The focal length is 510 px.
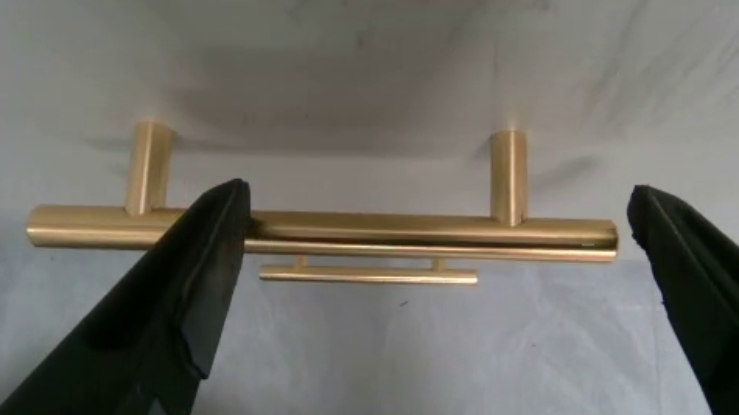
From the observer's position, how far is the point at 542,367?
0.463 meters

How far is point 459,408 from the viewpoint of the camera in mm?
467

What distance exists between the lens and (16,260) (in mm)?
495

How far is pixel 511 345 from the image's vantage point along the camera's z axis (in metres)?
0.464

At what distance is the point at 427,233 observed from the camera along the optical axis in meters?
0.139

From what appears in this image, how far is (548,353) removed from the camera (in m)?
0.463

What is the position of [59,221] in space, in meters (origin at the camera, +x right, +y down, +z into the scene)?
(-0.084, 0.004, 0.145)

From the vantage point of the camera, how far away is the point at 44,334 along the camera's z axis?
48.9 centimetres

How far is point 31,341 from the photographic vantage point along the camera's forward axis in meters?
0.490

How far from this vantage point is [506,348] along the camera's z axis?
464mm
